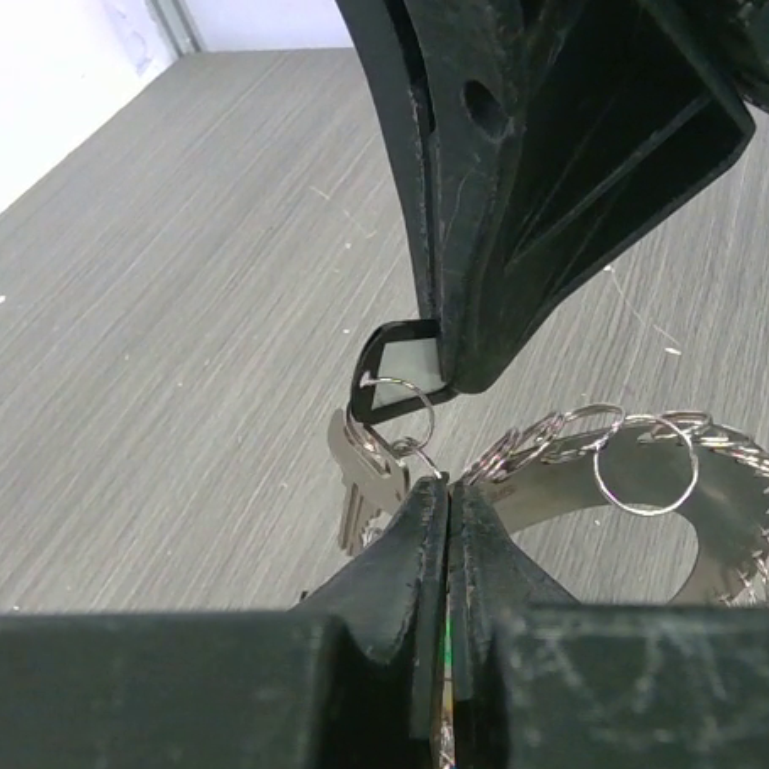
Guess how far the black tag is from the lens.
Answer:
around 15.0 cm
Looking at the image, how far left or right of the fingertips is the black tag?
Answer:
0.9 cm to the left
